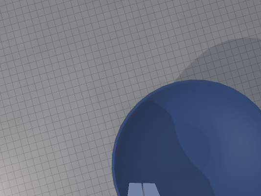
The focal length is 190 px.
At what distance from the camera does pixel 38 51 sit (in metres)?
0.284

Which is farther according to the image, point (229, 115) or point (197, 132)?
point (197, 132)

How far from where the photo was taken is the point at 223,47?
28.5cm

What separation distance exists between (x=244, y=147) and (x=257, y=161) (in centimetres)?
2.1

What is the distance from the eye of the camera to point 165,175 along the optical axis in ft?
0.913

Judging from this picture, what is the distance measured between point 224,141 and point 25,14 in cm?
34.5

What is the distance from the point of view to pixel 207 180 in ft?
0.907

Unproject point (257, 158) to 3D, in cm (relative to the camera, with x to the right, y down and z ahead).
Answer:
(16.1, 7.6, 24.7)

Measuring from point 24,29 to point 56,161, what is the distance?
0.200 m

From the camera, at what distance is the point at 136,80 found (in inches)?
11.19

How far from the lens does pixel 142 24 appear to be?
285mm

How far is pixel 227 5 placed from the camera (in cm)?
28.6

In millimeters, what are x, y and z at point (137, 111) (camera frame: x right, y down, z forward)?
(9, 17, 241)

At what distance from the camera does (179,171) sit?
10.98 inches

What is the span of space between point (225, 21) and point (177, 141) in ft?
0.628
